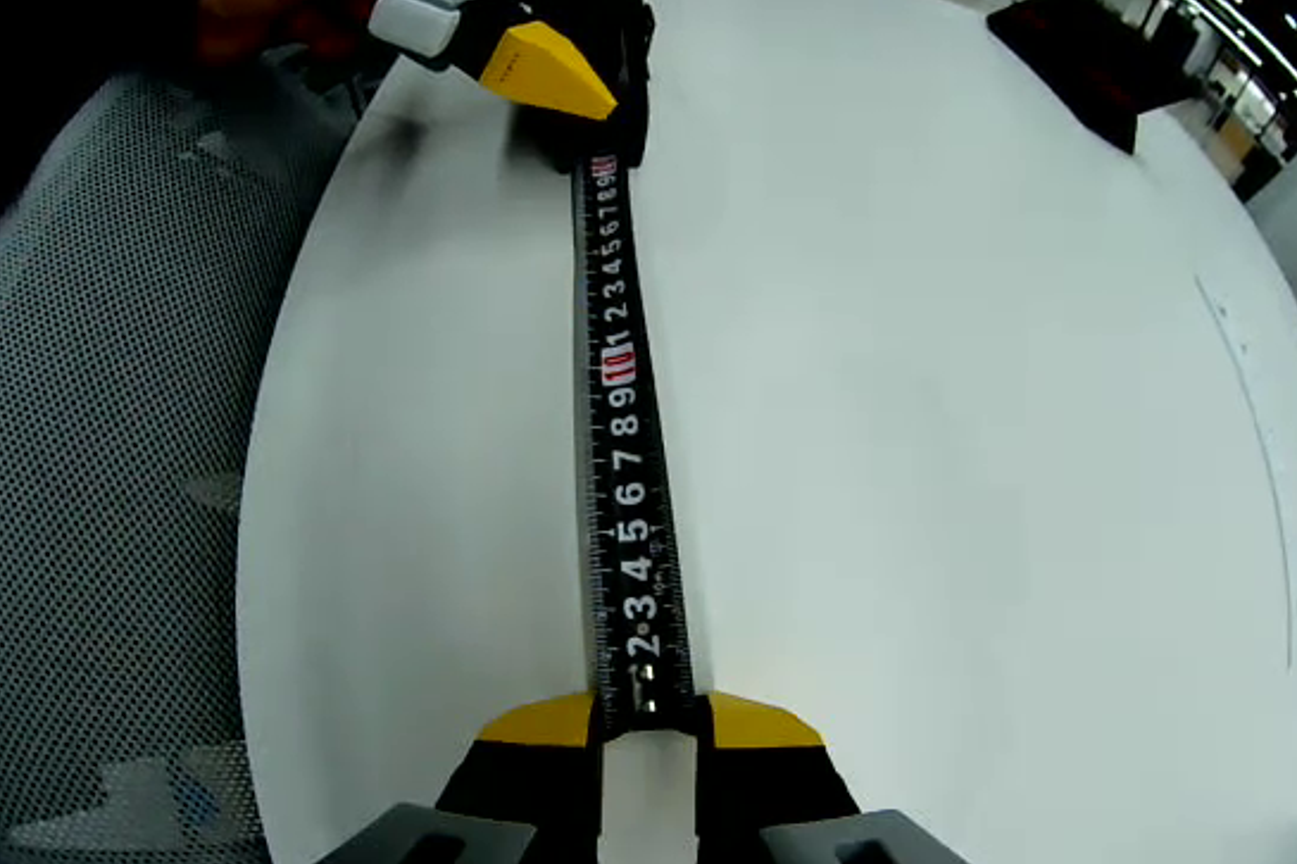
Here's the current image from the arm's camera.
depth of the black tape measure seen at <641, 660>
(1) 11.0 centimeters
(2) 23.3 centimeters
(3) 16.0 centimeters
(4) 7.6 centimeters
(1)
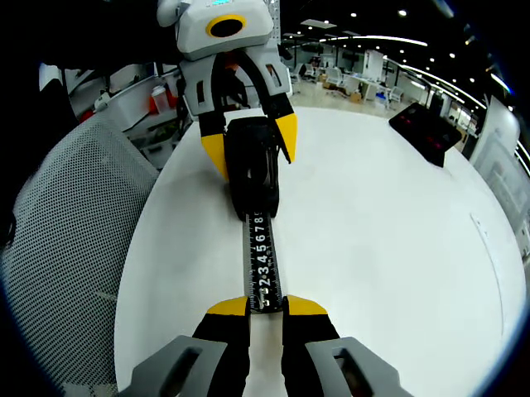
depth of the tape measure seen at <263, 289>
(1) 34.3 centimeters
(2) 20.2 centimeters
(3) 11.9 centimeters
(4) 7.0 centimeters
(3)
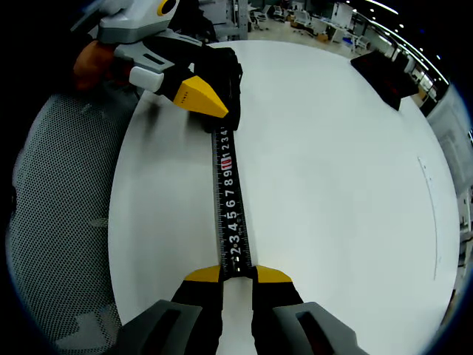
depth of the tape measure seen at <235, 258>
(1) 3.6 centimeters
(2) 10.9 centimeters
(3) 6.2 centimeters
(2)
